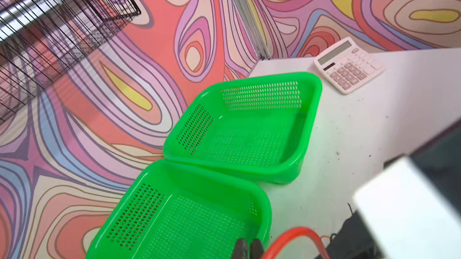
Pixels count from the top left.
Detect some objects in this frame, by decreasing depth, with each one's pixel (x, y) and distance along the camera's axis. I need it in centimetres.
green plastic basket: [259, 128], 59.1 cm
pink calculator: [349, 67], 56.7 cm

